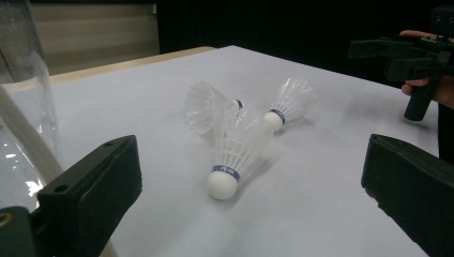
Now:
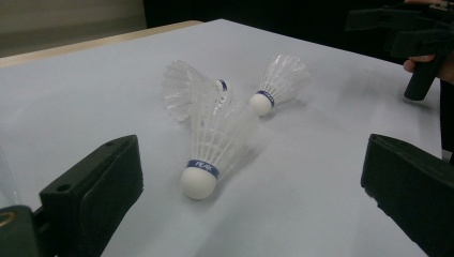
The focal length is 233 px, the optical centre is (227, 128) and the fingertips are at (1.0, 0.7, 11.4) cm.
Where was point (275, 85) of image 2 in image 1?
[286, 104]
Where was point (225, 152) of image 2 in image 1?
[245, 160]
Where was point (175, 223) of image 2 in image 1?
[201, 219]
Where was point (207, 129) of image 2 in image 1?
[229, 139]
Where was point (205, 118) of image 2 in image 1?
[227, 130]
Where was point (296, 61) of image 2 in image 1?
[304, 84]
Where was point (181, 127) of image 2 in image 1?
[202, 140]
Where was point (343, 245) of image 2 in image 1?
[350, 243]
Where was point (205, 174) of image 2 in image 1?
[229, 177]
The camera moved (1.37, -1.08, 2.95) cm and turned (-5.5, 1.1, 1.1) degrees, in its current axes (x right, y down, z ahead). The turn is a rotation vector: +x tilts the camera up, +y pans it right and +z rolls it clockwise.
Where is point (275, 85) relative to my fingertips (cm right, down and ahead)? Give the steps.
In image 1: (286, 104)
Lens distortion: small
Corrected for the turn = (286, 104) rotated by (5.5, -1.1, -1.1) degrees = (281, 80)
Parallax in x = 281 - 275 = 6 px, too small to triangulate
Depth ~ 26.8 cm
Right of the camera = (x - centre x) * depth / focal length = (275 - 227) * 26.8 / 233 = 5.5 cm
Down from the camera = (y - centre y) * depth / focal length = (85 - 128) * 26.8 / 233 = -4.9 cm
Offset = (right, down, depth) - fingertips = (5.5, -4.9, 26.8) - (1.0, 0.7, 11.4) = (4.5, -5.6, 15.4) cm
Would closing now pinch that exact spot? no
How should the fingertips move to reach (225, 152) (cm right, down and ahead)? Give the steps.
In image 1: (245, 160)
Lens distortion: small
Corrected for the turn = (245, 160) rotated by (5.5, -1.1, -1.1) degrees = (241, 137)
Parallax in x = 241 - 225 = 16 px
Pixels from centre = 241 - 227 = 14 px
Depth = (focal length * move right - pixels from centre * move ahead) / parallax = (233 * 1.37 - 14 * 2.95) / 16 = (319.21 - 41.3) / 16 = 277.91 / 16 = 17.4 cm
Right of the camera = (x - centre x) * depth / focal length = (225 - 227) * 17.4 / 233 = -0.1 cm
Down from the camera = (y - centre y) * depth / focal length = (152 - 128) * 17.4 / 233 = 1.8 cm
Offset = (right, down, depth) - fingertips = (-0.1, 1.8, 17.4) - (1.0, 0.7, 11.4) = (-1.1, 1.1, 6.0) cm
Would closing now pinch that exact spot? no
